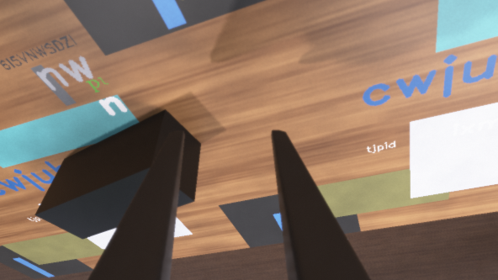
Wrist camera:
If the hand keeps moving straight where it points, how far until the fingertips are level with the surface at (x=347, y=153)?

3.2cm

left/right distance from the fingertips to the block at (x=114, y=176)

left 5.6cm

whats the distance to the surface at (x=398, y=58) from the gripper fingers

8.9cm

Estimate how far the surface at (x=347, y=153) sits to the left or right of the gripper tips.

right 7.5cm

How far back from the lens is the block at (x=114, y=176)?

15.4cm

